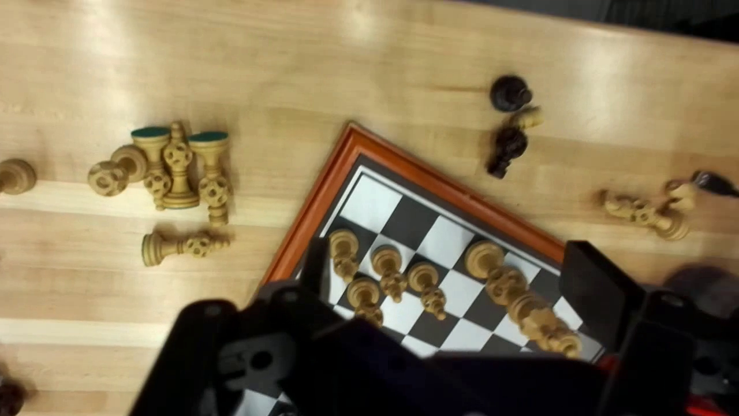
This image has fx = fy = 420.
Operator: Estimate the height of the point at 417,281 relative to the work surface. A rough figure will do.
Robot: about 3 cm
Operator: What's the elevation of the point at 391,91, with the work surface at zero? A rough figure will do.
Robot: about 0 cm
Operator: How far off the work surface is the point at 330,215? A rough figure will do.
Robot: about 2 cm
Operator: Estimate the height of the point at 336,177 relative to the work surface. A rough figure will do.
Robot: about 2 cm
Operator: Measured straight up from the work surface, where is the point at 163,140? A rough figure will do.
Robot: about 2 cm
